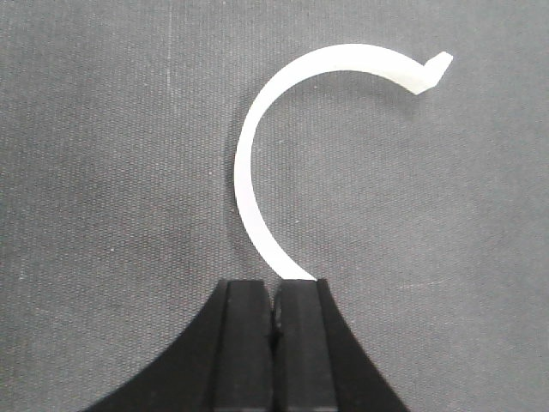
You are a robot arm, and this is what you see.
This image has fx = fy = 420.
How far does the point at <495, 70> lie from the point of view of this shot (inches)? No need to be exact.
=> about 12 in
need distance the point at <301, 55> to the point at <495, 70>
I need it in inches. No need to be exact.
=> about 6 in
If I'm looking through this camera, how far away is the point at <45, 95> (inches)? No need to be exact.
=> about 10 in
What's the camera depth reading for the point at <65, 137> (inches)? No need to be exact.
=> about 10 in
For my depth test, please say which of the point at <31, 312> and the point at <539, 305> is the farther object.
=> the point at <539, 305>
closer to camera: the point at <301, 55> or the point at <247, 220>?
=> the point at <247, 220>
